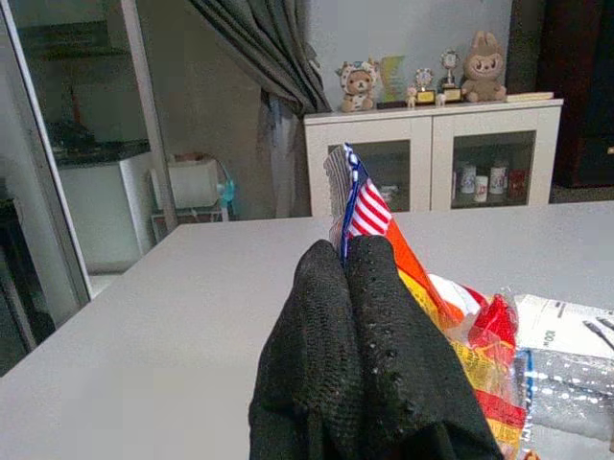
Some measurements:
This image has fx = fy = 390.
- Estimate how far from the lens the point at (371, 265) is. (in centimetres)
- 8.0 centimetres or so.
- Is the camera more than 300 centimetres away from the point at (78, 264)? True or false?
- False.
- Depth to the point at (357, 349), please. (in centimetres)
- I'd say 6.1 centimetres.
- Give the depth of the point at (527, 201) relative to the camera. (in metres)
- 1.140 metres, roughly.
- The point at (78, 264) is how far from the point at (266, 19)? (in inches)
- Looks like 47.1 inches.
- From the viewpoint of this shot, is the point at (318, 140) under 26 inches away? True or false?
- False.
